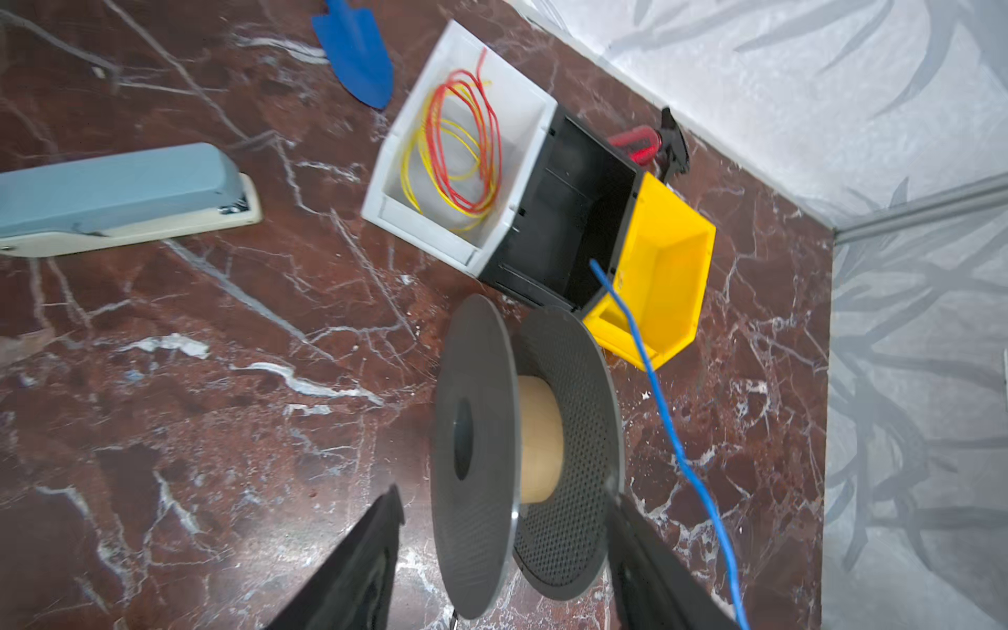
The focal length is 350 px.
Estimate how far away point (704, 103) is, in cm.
55.5
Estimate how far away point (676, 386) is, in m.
0.483
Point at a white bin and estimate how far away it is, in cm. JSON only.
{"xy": [523, 106], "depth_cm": 36.3}
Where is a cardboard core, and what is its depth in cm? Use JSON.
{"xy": [537, 401], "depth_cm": 24.5}
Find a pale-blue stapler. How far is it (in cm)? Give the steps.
Position in the image: (176, 191)
Edges: (118, 154), (132, 243)
Apparent span = sqrt((132 - 118)**2 + (243 - 154)**2) = 90 px
Real span ~ 6.7 cm
Distance from the camera = focal length * real span / apparent span = 350 * 6.7 / 90 = 26.1 cm
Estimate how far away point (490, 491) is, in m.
0.198
